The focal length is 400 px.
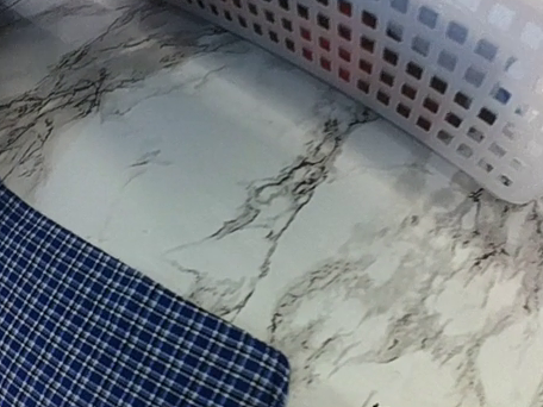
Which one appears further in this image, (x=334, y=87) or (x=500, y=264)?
(x=334, y=87)

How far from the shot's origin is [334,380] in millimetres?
125

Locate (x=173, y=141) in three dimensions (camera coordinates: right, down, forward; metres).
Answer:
(-0.044, -0.028, 0.176)

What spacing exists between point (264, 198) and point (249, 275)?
1.33 inches

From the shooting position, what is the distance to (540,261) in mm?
152

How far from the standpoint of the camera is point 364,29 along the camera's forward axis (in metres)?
0.137

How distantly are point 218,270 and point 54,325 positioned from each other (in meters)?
0.066

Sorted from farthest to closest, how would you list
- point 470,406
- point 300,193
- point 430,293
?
point 300,193
point 430,293
point 470,406

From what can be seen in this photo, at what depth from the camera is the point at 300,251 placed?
15.0cm

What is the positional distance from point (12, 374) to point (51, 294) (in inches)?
1.37

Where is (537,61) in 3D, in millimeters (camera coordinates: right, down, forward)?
(76, -42, 93)

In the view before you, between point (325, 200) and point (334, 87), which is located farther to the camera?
point (334, 87)

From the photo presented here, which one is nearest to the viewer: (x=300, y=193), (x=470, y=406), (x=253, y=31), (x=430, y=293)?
(x=470, y=406)

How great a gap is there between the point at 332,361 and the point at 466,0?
12.2 cm

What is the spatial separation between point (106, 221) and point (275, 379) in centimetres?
9.0

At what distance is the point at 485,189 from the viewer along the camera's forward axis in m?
0.171

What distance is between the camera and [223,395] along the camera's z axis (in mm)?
120

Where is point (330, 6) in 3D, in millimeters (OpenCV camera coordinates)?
(22, -75, 139)

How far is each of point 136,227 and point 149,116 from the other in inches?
2.40

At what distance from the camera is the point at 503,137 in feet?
0.426

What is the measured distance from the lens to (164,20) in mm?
230

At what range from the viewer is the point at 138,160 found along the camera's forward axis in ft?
0.558

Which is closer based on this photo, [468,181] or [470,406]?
[470,406]
